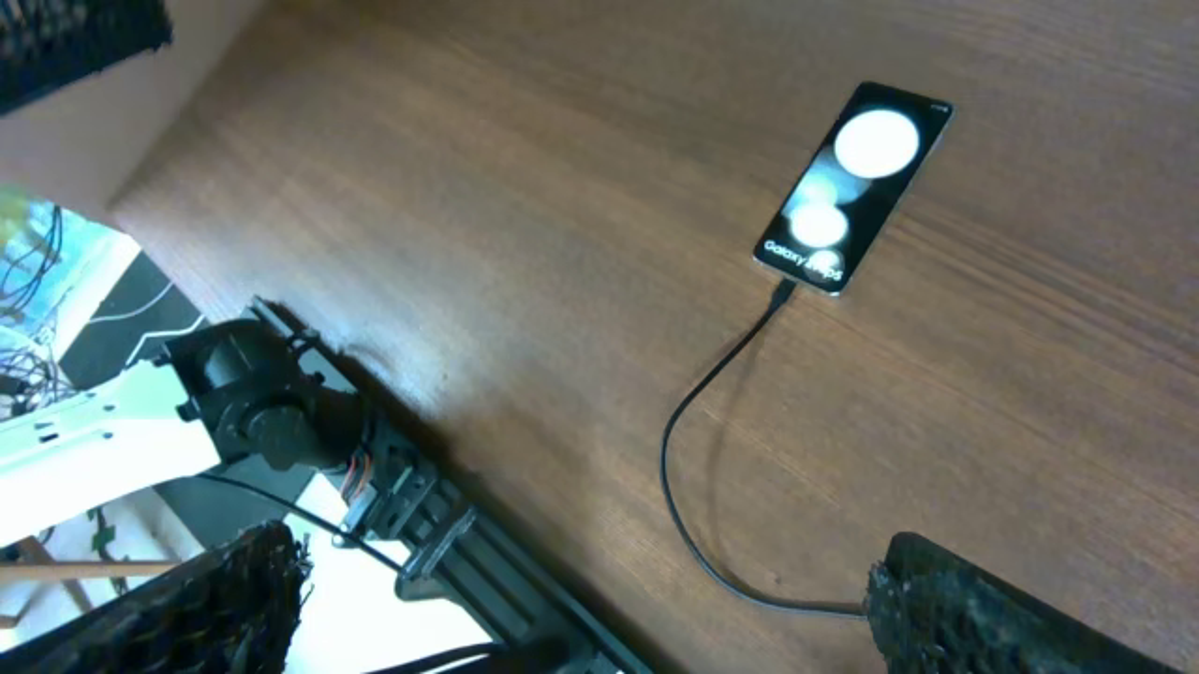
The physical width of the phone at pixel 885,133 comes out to 6.9 cm.
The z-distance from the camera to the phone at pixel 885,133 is 44.3 cm.
